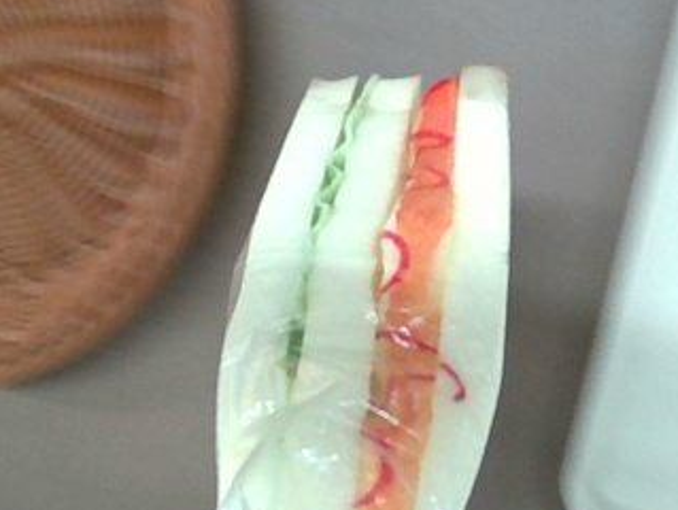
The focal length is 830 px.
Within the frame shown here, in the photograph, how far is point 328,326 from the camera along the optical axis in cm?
14.3

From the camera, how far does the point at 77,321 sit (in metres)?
0.349

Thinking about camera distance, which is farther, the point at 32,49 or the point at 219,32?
the point at 32,49

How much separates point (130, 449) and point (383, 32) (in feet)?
0.769

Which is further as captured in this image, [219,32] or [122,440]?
[122,440]

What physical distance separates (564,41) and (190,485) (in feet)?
0.896

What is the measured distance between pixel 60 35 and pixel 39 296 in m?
0.117

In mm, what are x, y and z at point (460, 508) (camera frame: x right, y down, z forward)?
(19, 40, 129)

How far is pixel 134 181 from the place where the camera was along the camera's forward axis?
377mm

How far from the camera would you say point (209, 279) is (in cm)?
39.2

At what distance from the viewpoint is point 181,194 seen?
1.081 ft

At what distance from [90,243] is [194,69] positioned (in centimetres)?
10.8

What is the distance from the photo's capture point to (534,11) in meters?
0.345

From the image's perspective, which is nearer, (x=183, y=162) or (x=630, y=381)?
(x=183, y=162)

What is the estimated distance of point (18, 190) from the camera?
394 mm

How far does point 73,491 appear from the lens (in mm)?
425

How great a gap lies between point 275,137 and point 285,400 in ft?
0.827

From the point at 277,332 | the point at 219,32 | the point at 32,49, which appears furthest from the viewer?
the point at 32,49

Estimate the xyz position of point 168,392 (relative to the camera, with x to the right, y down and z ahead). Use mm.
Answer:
(-82, 67, 405)

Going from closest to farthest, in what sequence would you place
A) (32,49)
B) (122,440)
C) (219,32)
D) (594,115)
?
(219,32)
(594,115)
(32,49)
(122,440)

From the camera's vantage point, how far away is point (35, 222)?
0.393 m

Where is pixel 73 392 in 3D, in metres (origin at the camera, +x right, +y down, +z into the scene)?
(-0.130, 0.068, 0.417)

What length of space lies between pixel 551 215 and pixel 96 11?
0.714 feet
